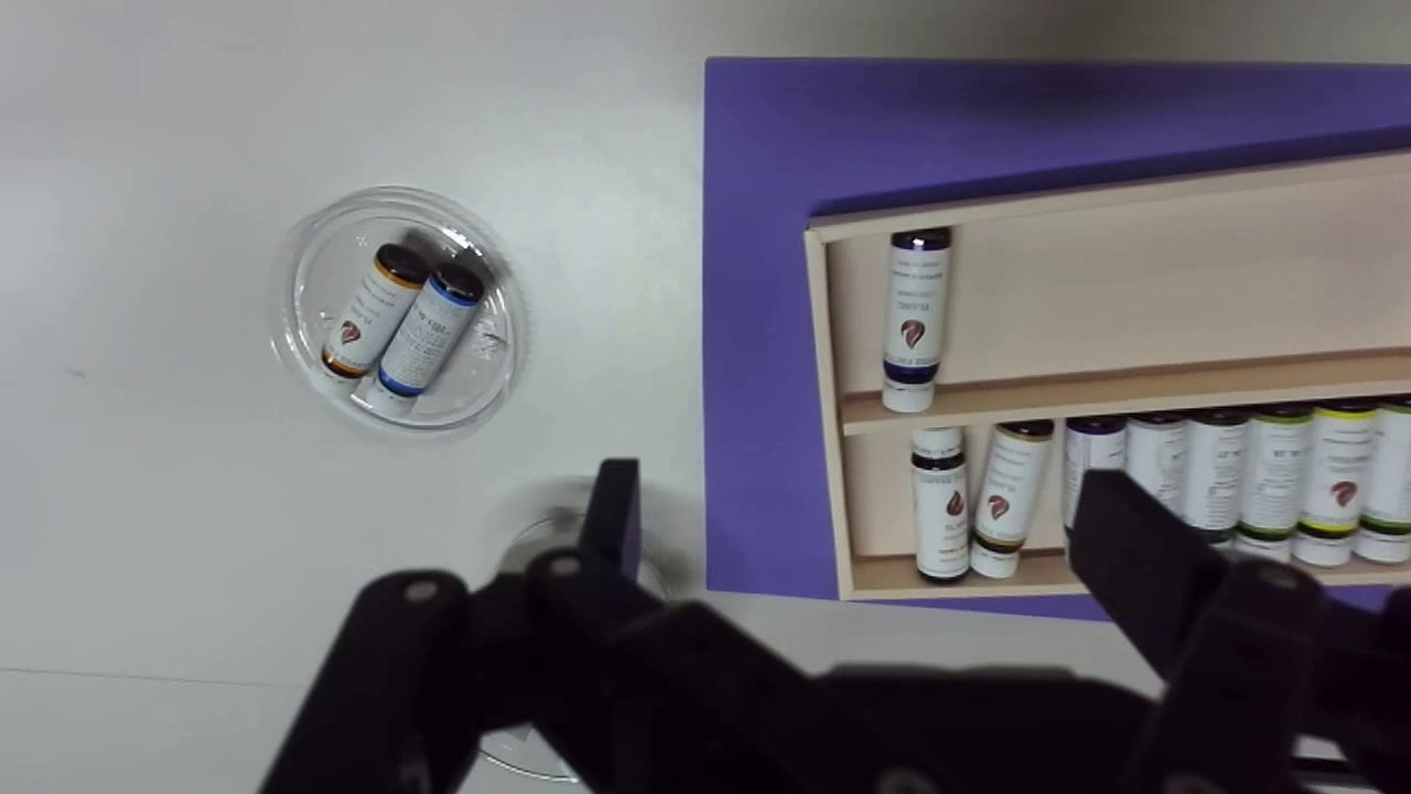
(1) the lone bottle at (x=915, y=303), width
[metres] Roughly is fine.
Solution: 0.02
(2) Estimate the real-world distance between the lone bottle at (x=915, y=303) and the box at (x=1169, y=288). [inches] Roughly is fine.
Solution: 4
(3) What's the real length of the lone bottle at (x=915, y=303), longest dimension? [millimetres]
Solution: 79
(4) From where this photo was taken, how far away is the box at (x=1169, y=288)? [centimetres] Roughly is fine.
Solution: 34
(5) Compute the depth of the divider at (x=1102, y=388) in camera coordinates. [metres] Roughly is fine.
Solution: 0.35
